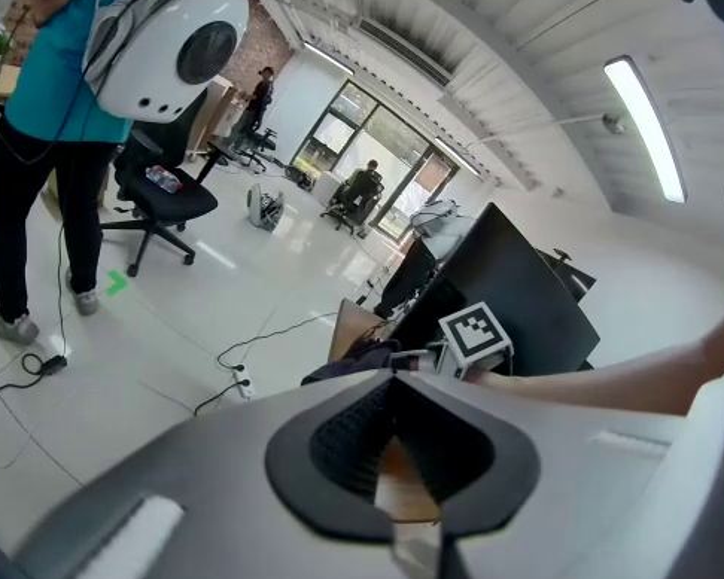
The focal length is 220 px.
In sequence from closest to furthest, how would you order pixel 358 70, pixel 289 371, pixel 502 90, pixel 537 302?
pixel 537 302 → pixel 289 371 → pixel 502 90 → pixel 358 70

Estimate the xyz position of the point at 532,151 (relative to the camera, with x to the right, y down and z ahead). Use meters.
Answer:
(2.409, -1.946, 2.306)

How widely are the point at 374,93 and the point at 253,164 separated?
2973mm

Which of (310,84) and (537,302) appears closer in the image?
(537,302)

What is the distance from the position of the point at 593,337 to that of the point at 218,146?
189.7 centimetres

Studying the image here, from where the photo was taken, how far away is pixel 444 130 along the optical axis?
3.859 metres

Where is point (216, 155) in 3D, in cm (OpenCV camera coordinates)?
(-89.7, -77.3, 111.3)

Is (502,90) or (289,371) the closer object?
(289,371)

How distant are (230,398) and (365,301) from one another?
1.606 m

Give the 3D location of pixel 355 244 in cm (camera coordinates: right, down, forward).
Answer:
(-11.2, -70.6, 352.2)

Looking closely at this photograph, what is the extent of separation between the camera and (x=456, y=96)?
2410mm

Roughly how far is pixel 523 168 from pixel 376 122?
3.274 m

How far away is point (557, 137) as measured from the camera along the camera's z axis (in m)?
1.664

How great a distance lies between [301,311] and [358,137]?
176.99 inches

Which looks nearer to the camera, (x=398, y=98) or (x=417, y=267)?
(x=417, y=267)

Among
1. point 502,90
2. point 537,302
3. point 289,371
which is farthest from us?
point 502,90

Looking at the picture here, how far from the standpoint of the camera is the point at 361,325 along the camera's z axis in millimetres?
665

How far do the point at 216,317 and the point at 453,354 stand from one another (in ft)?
4.398

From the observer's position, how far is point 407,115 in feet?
13.010

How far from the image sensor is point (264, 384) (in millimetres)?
1073

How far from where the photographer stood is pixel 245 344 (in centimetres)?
118.8

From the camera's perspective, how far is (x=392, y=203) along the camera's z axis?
4896mm

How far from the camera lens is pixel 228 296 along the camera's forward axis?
1.363 m
